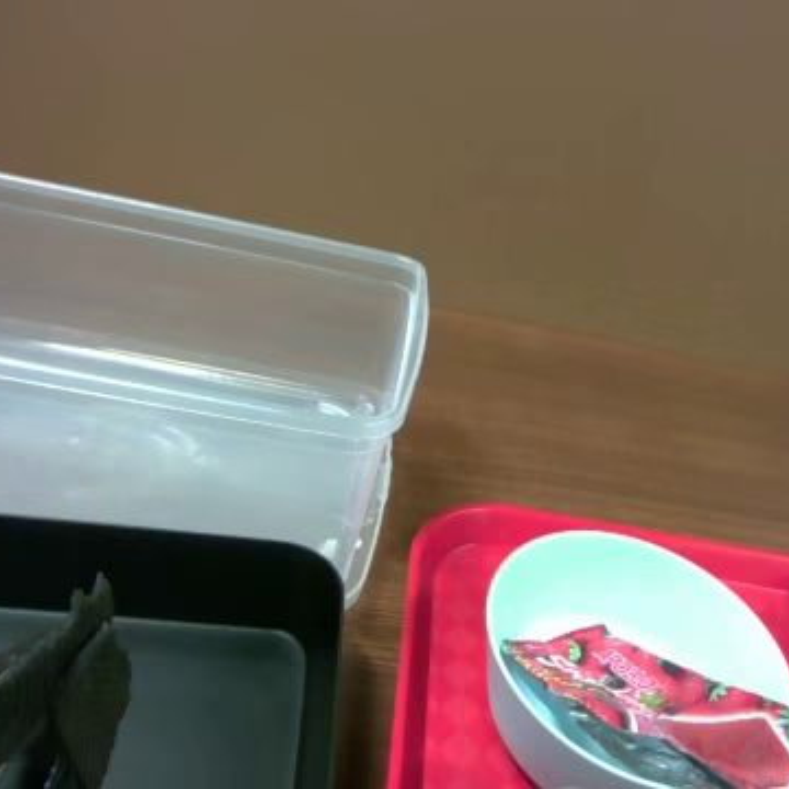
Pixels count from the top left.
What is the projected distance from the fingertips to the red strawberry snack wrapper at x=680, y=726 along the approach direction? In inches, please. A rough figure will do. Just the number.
4
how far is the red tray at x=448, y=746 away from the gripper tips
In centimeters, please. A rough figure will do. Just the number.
20
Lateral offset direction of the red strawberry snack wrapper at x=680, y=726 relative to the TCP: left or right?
right
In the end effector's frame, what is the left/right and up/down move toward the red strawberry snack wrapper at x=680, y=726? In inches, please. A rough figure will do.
3 right, then 6 down
